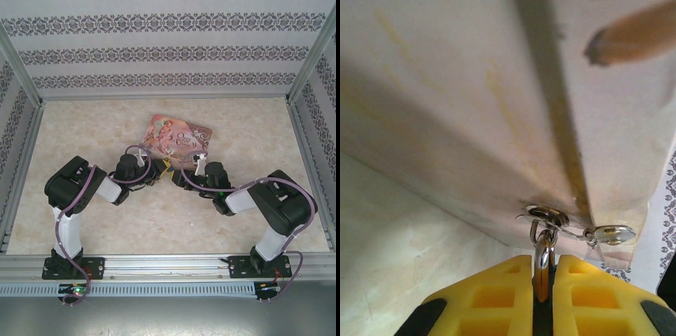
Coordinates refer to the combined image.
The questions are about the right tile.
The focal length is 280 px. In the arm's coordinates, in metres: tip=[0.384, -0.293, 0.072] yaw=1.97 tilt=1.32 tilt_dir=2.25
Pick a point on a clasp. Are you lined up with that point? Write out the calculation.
Clasp: at (546, 213)
Going straight down, the gripper lands at: (410, 249)
Offset right in the picture ≈ 0.006 m
Offset up in the picture ≈ 0.019 m
Picture right, in the arm's axes = (cos(yaw), sin(yaw)) = (cos(1.97), sin(1.97)) = (-0.389, 0.921)
Picture up, in the arm's axes = (-sin(yaw), cos(yaw)) = (-0.921, -0.389)
Move = offset right * picture right + offset up * picture up = 0.006 * (-0.389, 0.921) + 0.019 * (-0.921, -0.389) = (-0.020, -0.002) m
New position = tip + move = (0.384, -0.293) + (-0.020, -0.002) = (0.364, -0.295) m
Length of the move = sqrt((-0.020)^2 + (-0.002)^2) = 0.02010 m
Lined up (within 0.02 m)? 0.02010 >= 0.02, so no
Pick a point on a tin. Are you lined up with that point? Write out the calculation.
Tin: at (461, 105)
Going straight down, the gripper lands at: (410, 249)
Offset right in the picture ≈ -0.032 m, ignoring height (the point only appears right of the landing spot because of the viewpoint)
Offset up in the picture ≈ 0.054 m
Picture right, in the arm's axes = (cos(yaw), sin(yaw)) = (cos(1.97), sin(1.97)) = (-0.389, 0.921)
Picture up, in the arm's axes = (-sin(yaw), cos(yaw)) = (-0.921, -0.389)
Move = offset right * picture right + offset up * picture up = -0.032 * (-0.389, 0.921) + 0.054 * (-0.921, -0.389) = (-0.037, -0.050) m
New position = tip + move = (0.384, -0.293) + (-0.037, -0.050) = (0.347, -0.343) m
Length of the move = sqrt((-0.037)^2 + (-0.050)^2) = 0.062 m
Lined up (within 0.02 m)? 0.062 >= 0.02, so no
